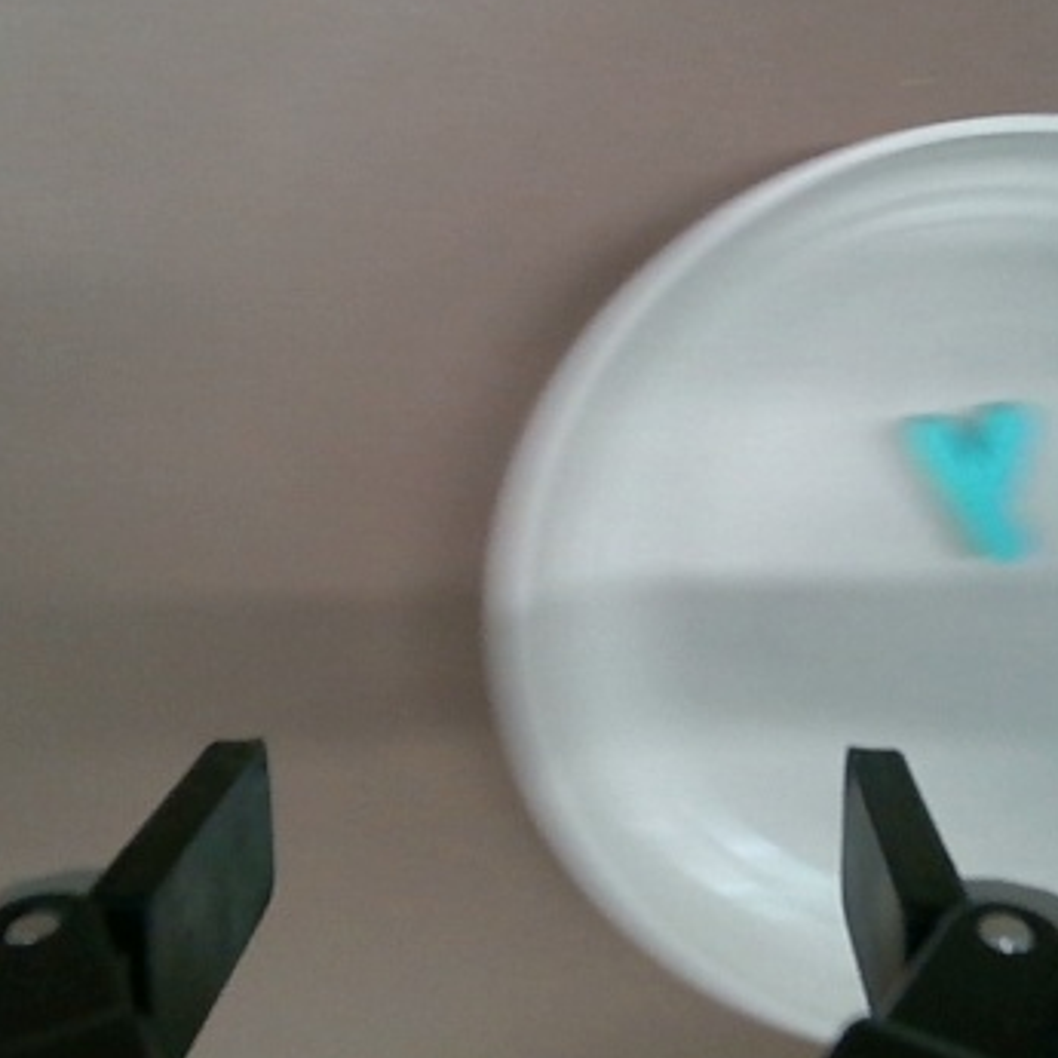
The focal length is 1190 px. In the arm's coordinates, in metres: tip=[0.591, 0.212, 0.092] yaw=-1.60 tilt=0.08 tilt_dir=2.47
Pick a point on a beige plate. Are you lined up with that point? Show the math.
Beige plate: pixel (697, 851)
Spot straight below the gripper: (605, 578)
Gap right in the image ≈ 0.019 m
Gap up in the image ≈ -0.064 m
Image right, in the arm's axes = (cos(yaw), sin(yaw)) = (cos(-1.60), sin(-1.60)) = (-0.029, -1.000)
Image up, in the arm's axes = (-sin(yaw), cos(yaw)) = (1.000, -0.029)
Move = gap right · image right + gap up · image up = 0.019 · (-0.029, -1.000) + (-0.064) · (1.000, -0.029) = (-0.065, -0.017) m
Target = tip + move = (0.591, 0.212) + (-0.065, -0.017) = (0.526, 0.195) m
Distance to move = √((-0.065)² + (-0.017)²) = 0.067 m
Lined up (within 0.02 m)? 0.067 ≥ 0.02, so no
